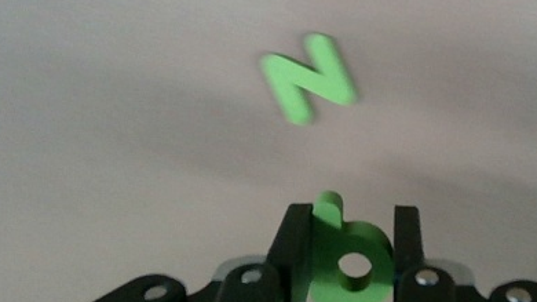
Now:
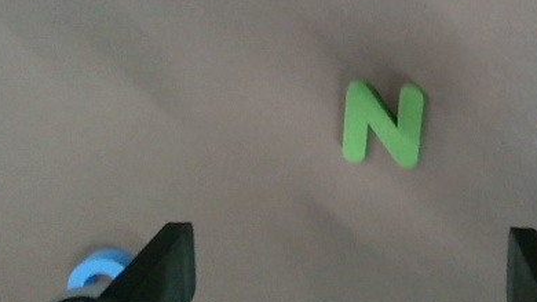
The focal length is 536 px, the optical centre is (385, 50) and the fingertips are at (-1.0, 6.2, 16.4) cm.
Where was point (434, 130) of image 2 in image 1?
[355, 59]
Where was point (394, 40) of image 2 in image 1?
[278, 7]
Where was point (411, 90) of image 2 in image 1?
[313, 39]
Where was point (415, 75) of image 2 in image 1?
[311, 25]
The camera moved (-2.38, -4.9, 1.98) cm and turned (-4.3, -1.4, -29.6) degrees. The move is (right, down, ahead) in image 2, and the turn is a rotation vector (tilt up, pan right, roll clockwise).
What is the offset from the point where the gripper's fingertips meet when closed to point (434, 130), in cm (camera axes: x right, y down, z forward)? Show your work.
Match in image 1: (355, 59)
Lens distortion: small
Corrected for the turn = (355, 59) rotated by (4.3, 1.4, 29.6) degrees = (377, 8)
Shift in y = 8 − 130 = -122 px
Pixels from centre = 8 − 50 = -42 px
Depth = (focal length × move down − pixels from centre × move ahead) / shift = (536 × (-4.9) − (-42) × 1.98) / (-122) = (-2626.4 − (-83.16)) / (-122) = -2543.24 / (-122) = 20.8 cm
Right of the camera = (x − centre x) × depth / focal length = (434 − 385) × 20.8 / 536 = 1.9 cm
Down from the camera = (y − centre y) × depth / focal length = (130 − 50) × 20.8 / 536 = 3.1 cm
From the fingertips = (right, down, depth) − fingertips = (1.9, 3.1, 20.8) − (-1.0, 6.2, 16.4) = (2.9, -3.1, 4.4) cm
Between the fingers? no
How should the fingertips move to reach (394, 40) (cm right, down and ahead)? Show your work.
Match in image 1: (278, 7)
Lens distortion: small
Corrected for the turn = (278, 7) rotated by (4.3, 1.4, 29.6) degrees = (335, -76)
Shift in y = -76 − 40 = -116 px
Pixels from centre = -76 − 50 = -126 px
Depth = (focal length × move down − pixels from centre × move ahead) / shift = (536 × (-4.9) − (-126) × 1.98) / (-116) = (-2626.4 − (-249.48)) / (-116) = -2376.92 / (-116) = 20.5 cm
Right of the camera = (x − centre x) × depth / focal length = (394 − 385) × 20.5 / 536 = 0.3 cm
Down from the camera = (y − centre y) × depth / focal length = (40 − 50) × 20.5 / 536 = -0.4 cm
From the fingertips = (right, down, depth) − fingertips = (0.3, -0.4, 20.5) − (-1.0, 6.2, 16.4) = (1.3, -6.6, 4.1) cm
Between the fingers? no
